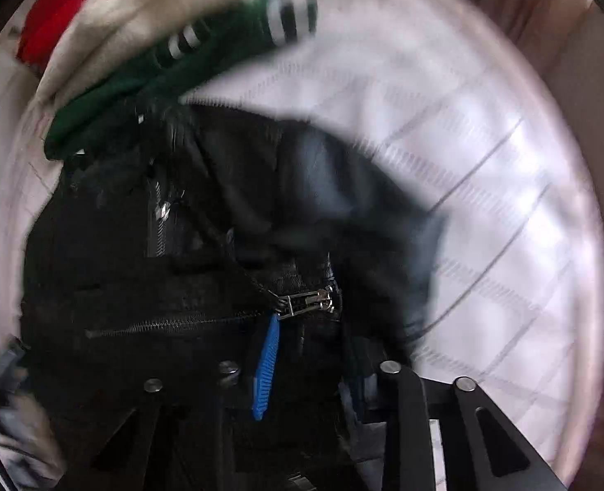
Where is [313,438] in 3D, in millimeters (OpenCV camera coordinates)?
(5, 91, 93)

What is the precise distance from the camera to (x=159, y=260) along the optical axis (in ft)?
0.385

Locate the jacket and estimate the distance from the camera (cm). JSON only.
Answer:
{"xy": [179, 287], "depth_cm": 11.5}

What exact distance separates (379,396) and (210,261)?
93 millimetres

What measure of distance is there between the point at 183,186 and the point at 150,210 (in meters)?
0.025

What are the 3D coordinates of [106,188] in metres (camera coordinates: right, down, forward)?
(-0.128, -0.038, 0.124)

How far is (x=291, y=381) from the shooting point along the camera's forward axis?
102 millimetres

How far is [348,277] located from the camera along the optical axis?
0.104 metres

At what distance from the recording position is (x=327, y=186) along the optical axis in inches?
4.42

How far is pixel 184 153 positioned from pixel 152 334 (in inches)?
3.86

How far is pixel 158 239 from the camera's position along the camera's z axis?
0.389 ft

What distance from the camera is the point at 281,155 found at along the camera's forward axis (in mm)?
117

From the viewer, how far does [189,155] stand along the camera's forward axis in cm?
11.7

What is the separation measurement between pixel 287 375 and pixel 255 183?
0.089 meters

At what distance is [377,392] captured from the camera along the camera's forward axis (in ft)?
0.221
